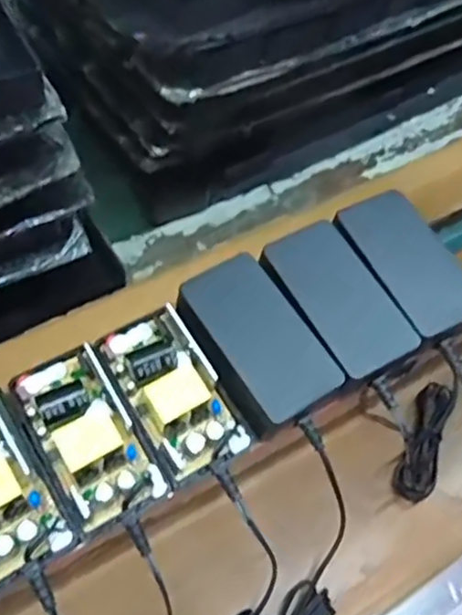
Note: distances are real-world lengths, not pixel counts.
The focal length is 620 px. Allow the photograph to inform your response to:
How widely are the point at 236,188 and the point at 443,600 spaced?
32.4 centimetres

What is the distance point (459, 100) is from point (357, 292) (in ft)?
1.115

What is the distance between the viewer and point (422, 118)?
1.875 feet

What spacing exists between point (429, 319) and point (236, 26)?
21.1cm

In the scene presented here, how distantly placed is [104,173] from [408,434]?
31.3cm

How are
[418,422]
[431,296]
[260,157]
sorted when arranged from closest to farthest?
[431,296] < [418,422] < [260,157]

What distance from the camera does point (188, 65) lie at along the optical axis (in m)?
0.379

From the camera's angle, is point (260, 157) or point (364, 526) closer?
point (364, 526)

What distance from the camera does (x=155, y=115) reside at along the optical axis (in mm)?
419

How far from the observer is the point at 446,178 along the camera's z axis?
45.0 cm

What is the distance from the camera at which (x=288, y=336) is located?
336 millimetres

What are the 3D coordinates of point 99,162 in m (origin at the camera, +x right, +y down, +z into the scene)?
(-0.113, -0.123, 0.516)

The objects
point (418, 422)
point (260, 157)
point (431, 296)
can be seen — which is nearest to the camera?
point (431, 296)

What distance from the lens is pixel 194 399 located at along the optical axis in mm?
318

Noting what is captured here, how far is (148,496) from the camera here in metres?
0.314

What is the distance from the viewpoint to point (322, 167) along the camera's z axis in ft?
1.756

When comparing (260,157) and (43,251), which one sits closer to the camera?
(43,251)

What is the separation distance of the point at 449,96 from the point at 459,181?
19.4 centimetres

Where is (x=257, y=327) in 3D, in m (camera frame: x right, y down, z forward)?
(0.014, 0.010, 0.336)

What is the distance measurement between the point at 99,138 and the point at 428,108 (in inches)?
12.33

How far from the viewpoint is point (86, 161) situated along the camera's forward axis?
0.516m

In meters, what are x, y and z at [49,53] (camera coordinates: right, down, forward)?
(-0.161, -0.225, 0.532)
